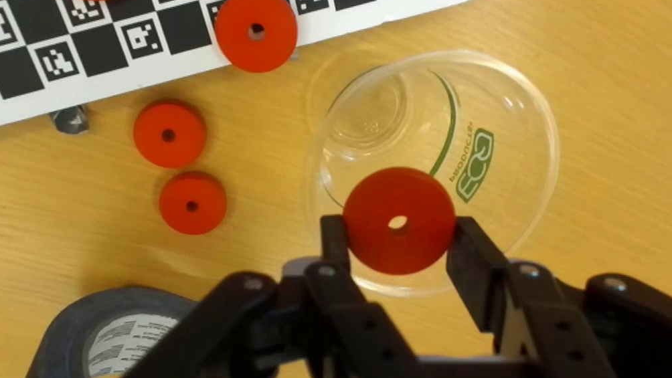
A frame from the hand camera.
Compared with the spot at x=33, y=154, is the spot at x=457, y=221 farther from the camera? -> Nope.
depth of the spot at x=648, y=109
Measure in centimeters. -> 30.8cm.
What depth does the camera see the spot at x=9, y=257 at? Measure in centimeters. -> 27.3cm.
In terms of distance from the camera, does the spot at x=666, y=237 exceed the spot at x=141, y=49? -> Yep.
